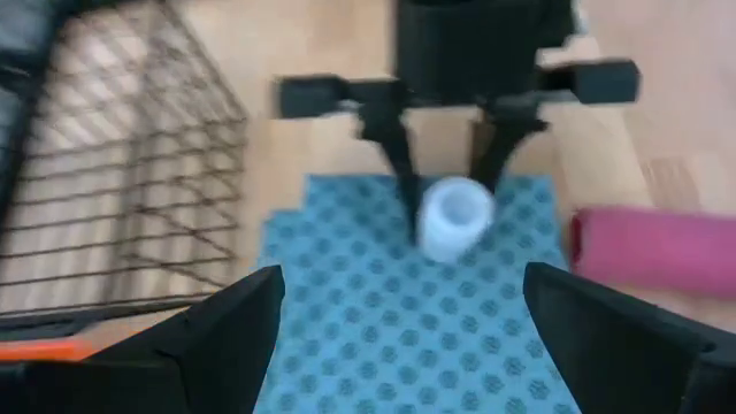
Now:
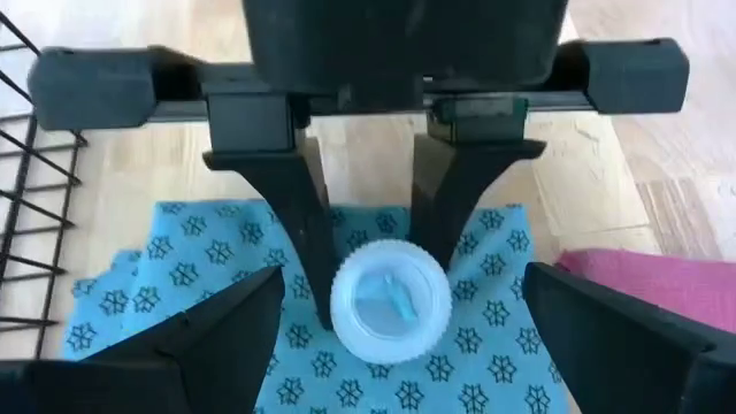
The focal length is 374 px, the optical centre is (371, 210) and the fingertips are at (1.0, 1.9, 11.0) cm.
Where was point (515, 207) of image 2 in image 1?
[542, 174]
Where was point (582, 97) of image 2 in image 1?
[571, 94]
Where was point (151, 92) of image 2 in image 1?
[333, 97]
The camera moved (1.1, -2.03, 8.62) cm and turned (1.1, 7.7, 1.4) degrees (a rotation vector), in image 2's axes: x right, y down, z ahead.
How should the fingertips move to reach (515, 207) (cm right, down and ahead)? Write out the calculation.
In image 1: (542, 174)
Lens distortion: small
With the camera's turn undone = (542, 174) rotated by (-1.1, -7.7, -1.4) degrees = (483, 179)
Disparity in x = 483 - 515 = -32 px
Pixels from centre = 483 - 371 = 112 px
Depth = (focal length · move right - pixels from centre · move ahead) / disparity = (374 · 1.1 - 112 · 8.62) / (-32) = (411.4 - 965.44) / (-32) = -554.04 / (-32) = 17.3 cm
Right of the camera = (x - centre x) · depth / focal length = (515 - 371) · 17.3 / 374 = 6.7 cm
Down from the camera = (y - centre y) · depth / focal length = (207 - 210) · 17.3 / 374 = -0.1 cm
Offset = (right, down, depth) - fingertips = (6.7, -0.1, 17.3) - (1.0, 1.9, 11.0) = (5.7, -2.0, 6.3) cm
Between the fingers? no
